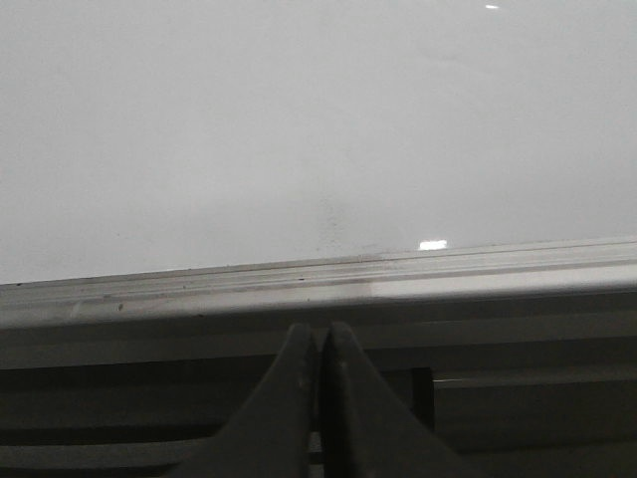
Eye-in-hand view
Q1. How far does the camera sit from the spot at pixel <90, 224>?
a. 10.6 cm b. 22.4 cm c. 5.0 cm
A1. b

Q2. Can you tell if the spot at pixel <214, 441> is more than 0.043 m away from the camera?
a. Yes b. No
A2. a

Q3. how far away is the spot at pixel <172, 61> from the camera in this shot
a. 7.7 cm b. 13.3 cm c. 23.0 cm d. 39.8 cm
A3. c

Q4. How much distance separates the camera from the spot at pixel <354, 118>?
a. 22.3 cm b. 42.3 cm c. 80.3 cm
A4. a

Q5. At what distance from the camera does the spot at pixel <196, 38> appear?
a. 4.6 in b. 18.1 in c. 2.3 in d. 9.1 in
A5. d

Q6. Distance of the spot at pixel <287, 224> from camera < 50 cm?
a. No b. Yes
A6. b

